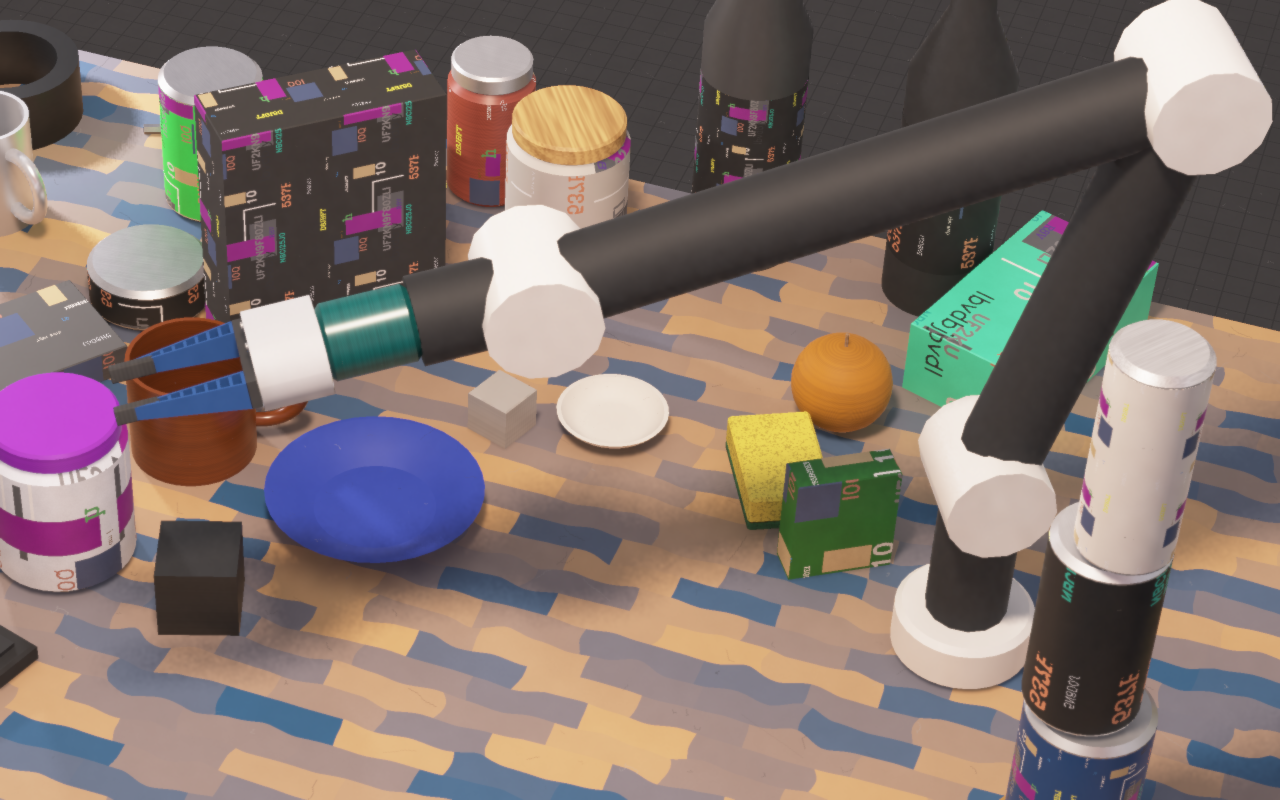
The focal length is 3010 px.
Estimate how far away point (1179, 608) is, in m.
1.932
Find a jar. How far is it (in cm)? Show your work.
Pixel: (63, 483)
Edges: (68, 373), (68, 590)
Span in pixels = 590 - 373 = 217 px
Real span ≈ 13.6 cm
Depth = focal length * real span / span in pixels = 3010 * 13.6 / 217 = 188.6 cm
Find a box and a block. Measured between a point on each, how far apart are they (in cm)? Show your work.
Box: at (838, 513), depth ≈ 190.7 cm
Block: at (199, 578), depth ≈ 183.9 cm
Gap in the image plane ≈ 39.6 cm
Depth gap = 190.7 - 183.9 = 6.8 cm
Total distance = sqrt(gap in the image plane^2 + depth gap^2) = sqrt(39.6^2 + 6.8^2) = 40.2 cm
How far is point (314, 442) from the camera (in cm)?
198.8
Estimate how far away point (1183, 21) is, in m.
1.632
